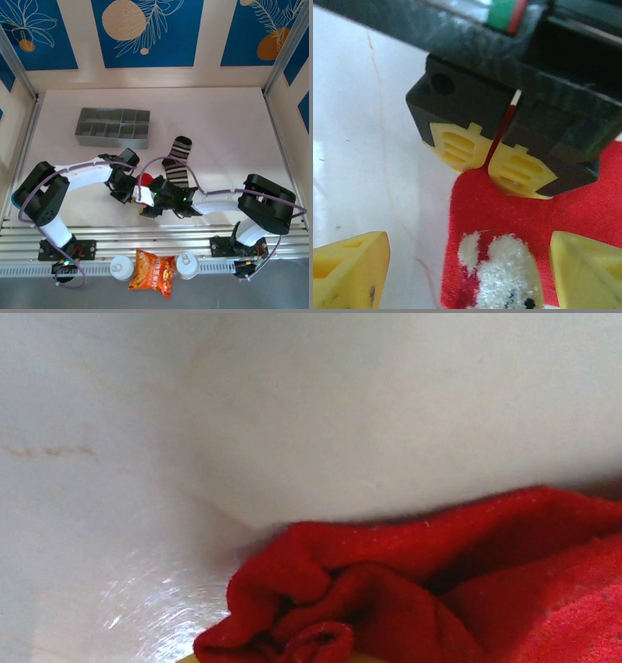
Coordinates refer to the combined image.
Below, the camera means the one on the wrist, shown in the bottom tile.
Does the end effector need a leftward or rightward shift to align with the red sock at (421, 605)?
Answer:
Right, that's it.
